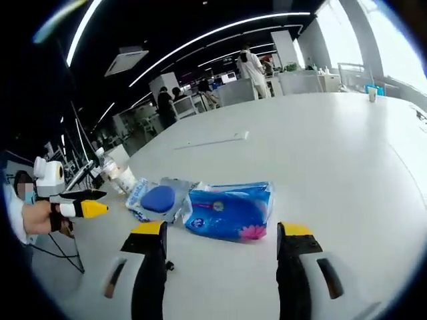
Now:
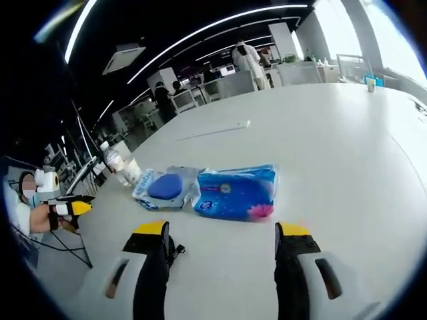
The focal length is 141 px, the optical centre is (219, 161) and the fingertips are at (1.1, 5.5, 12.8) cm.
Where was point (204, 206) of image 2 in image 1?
[195, 223]
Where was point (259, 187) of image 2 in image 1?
[252, 207]
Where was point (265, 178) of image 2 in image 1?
[260, 198]
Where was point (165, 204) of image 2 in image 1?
[156, 217]
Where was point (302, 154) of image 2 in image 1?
[300, 170]
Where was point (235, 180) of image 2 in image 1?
[228, 198]
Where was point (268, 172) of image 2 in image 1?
[263, 191]
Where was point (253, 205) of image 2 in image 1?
[245, 226]
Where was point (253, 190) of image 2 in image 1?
[246, 210]
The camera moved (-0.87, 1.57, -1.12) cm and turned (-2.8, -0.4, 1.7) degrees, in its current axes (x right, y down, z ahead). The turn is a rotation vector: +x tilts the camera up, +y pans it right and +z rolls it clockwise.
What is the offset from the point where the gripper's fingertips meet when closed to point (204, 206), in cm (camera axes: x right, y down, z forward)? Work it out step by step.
Same point in image 1: (195, 223)
Lens distortion: too large to triangulate
Depth by eye ≈ 21.9 cm
Right of the camera ≈ -2.4 cm
Down from the camera ≈ 7.2 cm
Offset = (right, down, depth) - fingertips = (-2.4, 7.2, 21.9) - (1.1, 5.5, 12.8) = (-3.5, 1.7, 9.1) cm
Between the fingers? no
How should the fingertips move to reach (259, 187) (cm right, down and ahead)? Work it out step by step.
Same point in image 1: (252, 207)
Lens distortion: too large to triangulate
Depth by eye ≈ 20.0 cm
Right of the camera ≈ 5.9 cm
Down from the camera ≈ 3.8 cm
Offset = (right, down, depth) - fingertips = (5.9, 3.8, 20.0) - (1.1, 5.5, 12.8) = (4.8, -1.7, 7.2) cm
Between the fingers? no
